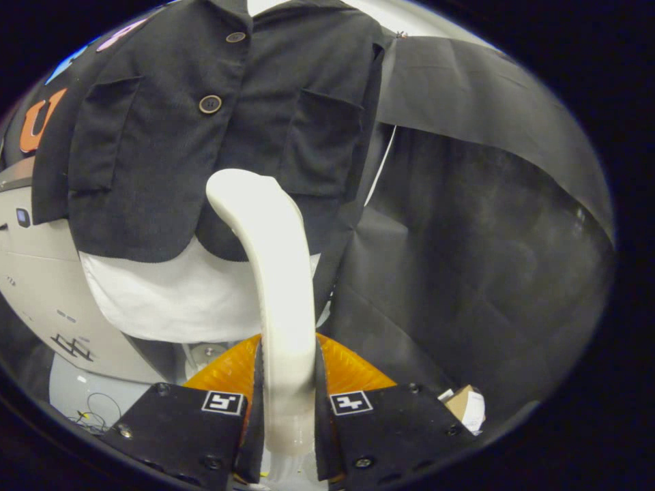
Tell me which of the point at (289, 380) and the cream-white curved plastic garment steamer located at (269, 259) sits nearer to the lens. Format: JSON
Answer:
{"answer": "point at (289, 380)"}
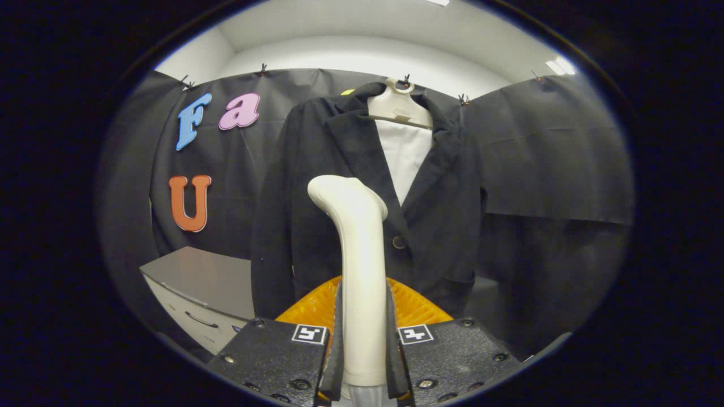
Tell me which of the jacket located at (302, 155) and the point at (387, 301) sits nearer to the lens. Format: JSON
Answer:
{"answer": "point at (387, 301)"}
